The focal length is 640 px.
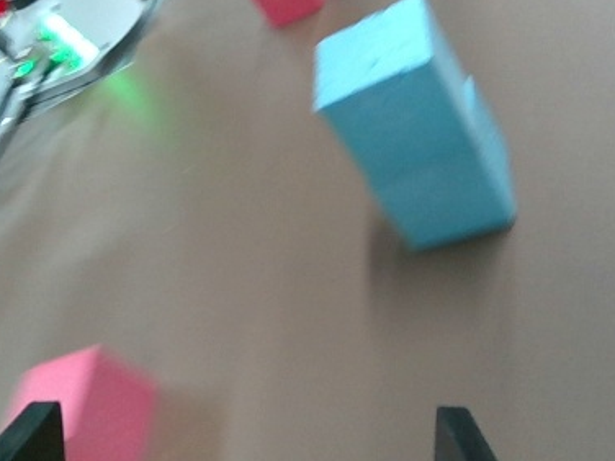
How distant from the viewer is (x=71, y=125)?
778 millimetres

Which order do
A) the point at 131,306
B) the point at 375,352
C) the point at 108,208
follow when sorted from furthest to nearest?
the point at 108,208
the point at 131,306
the point at 375,352

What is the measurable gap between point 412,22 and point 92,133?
1.739ft

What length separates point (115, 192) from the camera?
2.006 ft

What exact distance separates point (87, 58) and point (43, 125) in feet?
0.36

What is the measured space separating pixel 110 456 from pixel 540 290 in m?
0.25

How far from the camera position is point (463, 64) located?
445 millimetres

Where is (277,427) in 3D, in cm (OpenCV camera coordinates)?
(-1.7, 10.8, 35.4)

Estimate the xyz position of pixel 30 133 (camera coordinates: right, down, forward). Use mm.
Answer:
(-374, -131, 839)

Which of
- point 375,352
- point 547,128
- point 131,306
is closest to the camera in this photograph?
point 375,352

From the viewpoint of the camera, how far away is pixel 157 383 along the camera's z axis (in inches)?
16.72

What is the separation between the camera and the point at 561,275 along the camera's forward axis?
1.034 ft

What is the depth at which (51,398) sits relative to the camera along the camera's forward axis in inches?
13.83

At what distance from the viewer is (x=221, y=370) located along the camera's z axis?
401 mm

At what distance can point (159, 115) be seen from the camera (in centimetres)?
65.7

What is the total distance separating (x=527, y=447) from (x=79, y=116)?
2.202 ft

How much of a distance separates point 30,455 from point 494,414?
0.714 ft

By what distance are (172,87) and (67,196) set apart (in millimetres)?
162

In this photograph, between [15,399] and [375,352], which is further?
[15,399]

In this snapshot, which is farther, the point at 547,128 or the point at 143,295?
the point at 143,295

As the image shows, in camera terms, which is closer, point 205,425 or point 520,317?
point 520,317

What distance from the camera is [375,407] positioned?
32.8cm

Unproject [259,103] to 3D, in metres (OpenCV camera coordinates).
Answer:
(-0.043, -0.114, 0.562)
